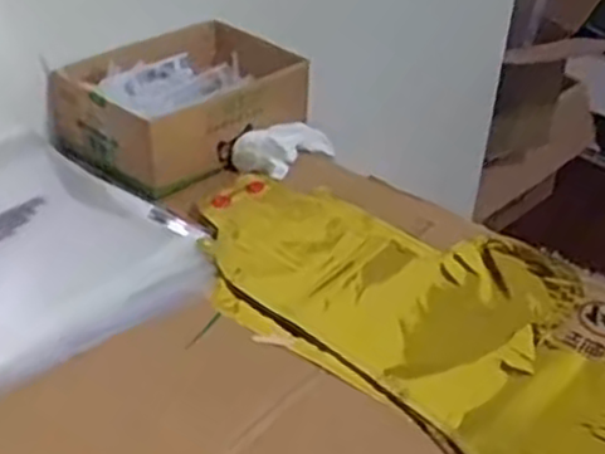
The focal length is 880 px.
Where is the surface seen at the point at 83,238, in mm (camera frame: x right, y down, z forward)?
(-169, 8, 700)

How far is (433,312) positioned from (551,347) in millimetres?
85

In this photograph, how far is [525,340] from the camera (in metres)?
0.60

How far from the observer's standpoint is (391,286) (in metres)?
0.65

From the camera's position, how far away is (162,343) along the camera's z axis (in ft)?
1.94

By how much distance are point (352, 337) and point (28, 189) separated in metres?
0.29

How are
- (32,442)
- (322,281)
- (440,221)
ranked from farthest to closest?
(440,221) → (322,281) → (32,442)

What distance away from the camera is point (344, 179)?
0.78m

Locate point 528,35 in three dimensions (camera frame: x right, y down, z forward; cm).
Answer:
(49.5, -41.9, 189.0)

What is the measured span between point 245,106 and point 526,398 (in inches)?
13.84

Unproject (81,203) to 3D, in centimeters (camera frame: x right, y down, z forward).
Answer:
(-17.1, -1.9, 70.2)

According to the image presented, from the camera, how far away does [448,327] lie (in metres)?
0.60

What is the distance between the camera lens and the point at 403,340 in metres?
0.59

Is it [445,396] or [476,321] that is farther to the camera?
[476,321]

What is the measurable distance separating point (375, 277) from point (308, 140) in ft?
0.63

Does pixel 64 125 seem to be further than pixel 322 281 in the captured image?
Yes

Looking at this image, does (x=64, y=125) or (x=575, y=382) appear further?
(x=64, y=125)

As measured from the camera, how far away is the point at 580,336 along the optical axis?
620 mm

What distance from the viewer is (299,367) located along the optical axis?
1.889 ft

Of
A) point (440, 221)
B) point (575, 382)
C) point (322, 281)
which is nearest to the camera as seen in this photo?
point (575, 382)

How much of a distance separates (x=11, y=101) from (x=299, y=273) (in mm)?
303

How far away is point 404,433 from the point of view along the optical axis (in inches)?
20.92

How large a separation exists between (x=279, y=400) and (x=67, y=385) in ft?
0.42
